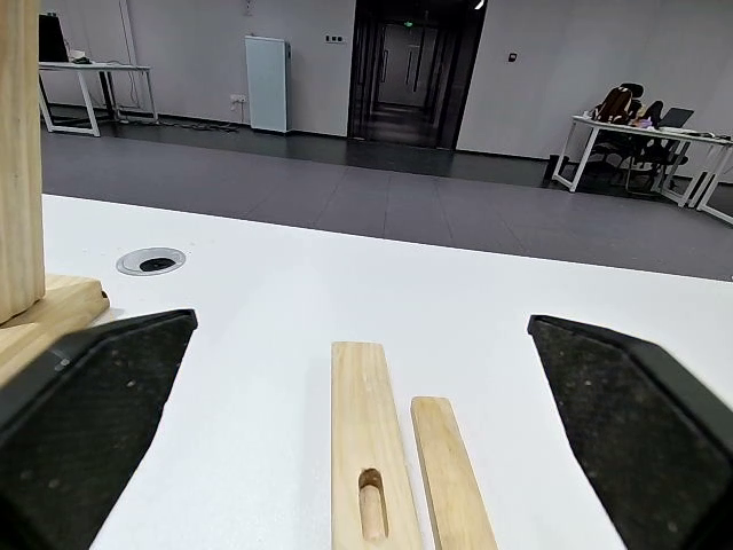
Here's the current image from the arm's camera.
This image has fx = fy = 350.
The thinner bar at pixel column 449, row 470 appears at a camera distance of 17.2 cm.
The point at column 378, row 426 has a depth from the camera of 18.0 cm.
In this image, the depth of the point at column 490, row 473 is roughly 18.6 cm.
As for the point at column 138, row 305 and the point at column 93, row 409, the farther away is the point at column 138, row 305.
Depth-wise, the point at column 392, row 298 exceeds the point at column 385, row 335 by 5.1 cm.
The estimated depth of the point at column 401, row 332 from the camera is 28.5 cm.
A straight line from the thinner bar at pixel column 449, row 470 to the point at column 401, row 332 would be 12.7 cm long.
